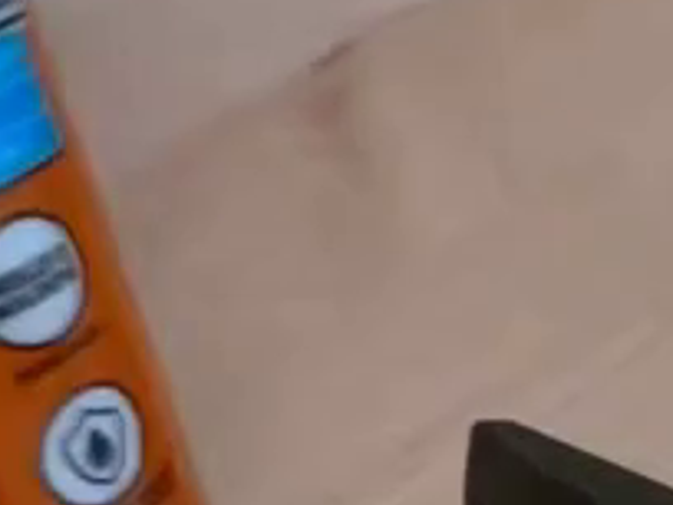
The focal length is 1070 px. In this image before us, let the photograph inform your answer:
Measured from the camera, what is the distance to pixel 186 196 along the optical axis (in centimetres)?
20.0

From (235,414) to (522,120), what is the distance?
0.09 metres

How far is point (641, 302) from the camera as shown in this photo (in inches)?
10.90

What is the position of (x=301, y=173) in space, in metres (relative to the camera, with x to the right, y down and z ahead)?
(-0.008, -0.015, 0.214)

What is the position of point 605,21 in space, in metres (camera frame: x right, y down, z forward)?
(0.055, -0.049, 0.250)

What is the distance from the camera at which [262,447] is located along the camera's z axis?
0.732ft

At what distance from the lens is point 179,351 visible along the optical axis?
0.21 meters

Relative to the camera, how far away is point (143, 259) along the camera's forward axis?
0.649ft

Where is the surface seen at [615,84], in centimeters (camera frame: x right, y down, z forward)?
(5.8, -3.7, 25.6)

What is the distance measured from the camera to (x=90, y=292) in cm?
13.3

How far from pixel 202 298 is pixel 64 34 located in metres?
0.06

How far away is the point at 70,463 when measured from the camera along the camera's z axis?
0.433ft

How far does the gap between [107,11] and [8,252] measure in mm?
73

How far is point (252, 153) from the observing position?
0.677 ft

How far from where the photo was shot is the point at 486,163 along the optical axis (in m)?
0.24
